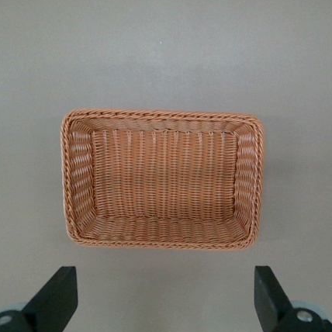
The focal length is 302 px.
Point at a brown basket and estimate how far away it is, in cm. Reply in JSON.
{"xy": [160, 115], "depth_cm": 50.2}
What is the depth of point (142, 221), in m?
0.583
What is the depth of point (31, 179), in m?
0.569
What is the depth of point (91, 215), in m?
0.575
